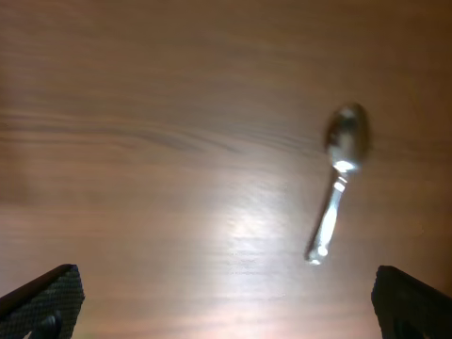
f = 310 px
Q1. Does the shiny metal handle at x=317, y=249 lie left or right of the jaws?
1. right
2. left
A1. 1.

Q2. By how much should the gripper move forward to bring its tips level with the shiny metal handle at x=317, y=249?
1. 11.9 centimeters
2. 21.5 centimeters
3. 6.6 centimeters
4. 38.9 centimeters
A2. 2.

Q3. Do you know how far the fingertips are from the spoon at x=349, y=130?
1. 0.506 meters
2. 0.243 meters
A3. 2.

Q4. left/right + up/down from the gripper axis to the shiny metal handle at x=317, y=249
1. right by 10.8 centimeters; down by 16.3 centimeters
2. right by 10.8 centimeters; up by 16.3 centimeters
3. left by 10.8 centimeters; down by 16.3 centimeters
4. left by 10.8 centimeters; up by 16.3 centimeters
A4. 1.

